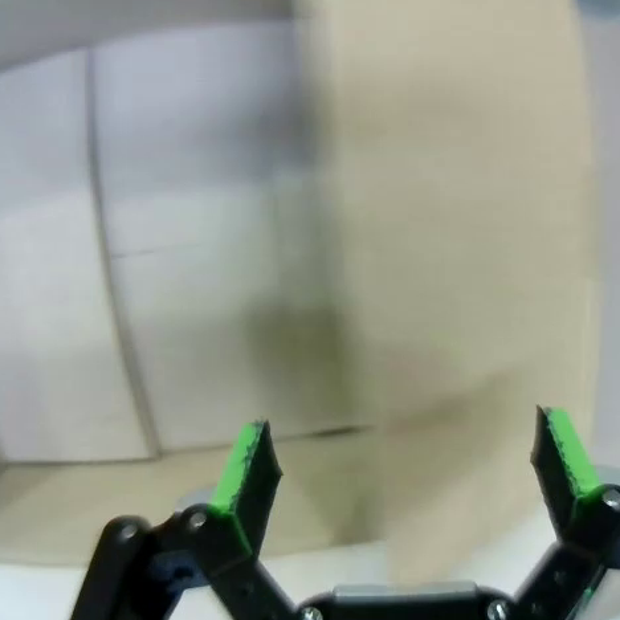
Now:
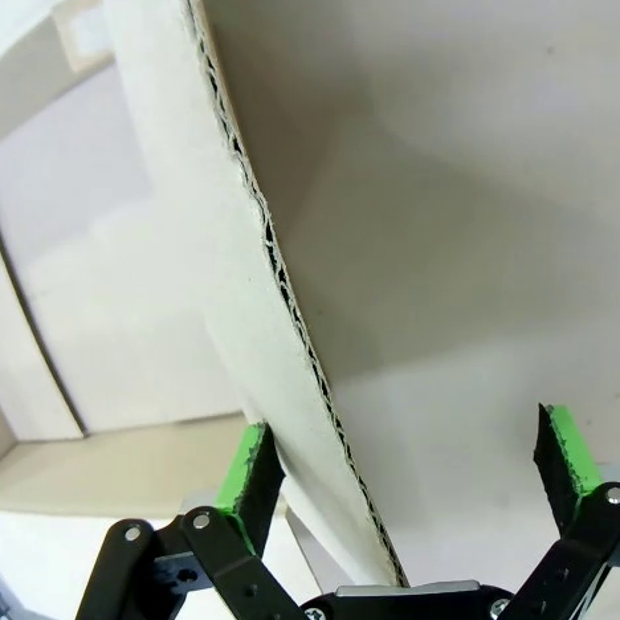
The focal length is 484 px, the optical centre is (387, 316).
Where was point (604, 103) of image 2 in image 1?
out of view
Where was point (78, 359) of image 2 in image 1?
[184, 352]
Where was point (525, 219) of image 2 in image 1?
out of view
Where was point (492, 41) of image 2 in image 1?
out of view
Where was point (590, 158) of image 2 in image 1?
out of view
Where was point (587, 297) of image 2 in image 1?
out of view
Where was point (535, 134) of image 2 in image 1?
out of view
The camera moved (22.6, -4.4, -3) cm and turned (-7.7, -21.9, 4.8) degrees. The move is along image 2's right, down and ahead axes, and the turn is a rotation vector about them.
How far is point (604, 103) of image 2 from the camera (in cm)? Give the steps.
Match in image 1: out of view, so can't triangulate
Depth by eye ≈ 22.2 cm
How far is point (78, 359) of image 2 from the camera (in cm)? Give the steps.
Match in image 1: (184, 352)
Lens distortion: too large to triangulate
Depth by eye ≈ 31.6 cm
